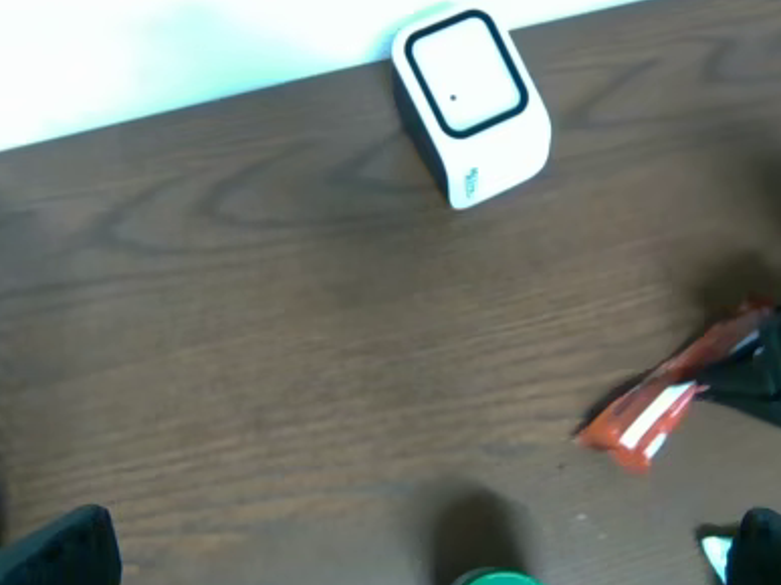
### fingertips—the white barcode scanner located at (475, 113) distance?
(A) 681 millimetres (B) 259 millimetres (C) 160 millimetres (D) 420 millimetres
D

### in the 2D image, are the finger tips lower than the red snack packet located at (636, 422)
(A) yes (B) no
A

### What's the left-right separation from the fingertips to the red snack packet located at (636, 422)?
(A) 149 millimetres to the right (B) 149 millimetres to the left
A

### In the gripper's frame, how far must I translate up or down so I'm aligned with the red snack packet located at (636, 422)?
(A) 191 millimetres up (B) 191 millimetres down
B

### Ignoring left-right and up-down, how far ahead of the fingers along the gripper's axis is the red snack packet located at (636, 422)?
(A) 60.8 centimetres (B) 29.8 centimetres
B

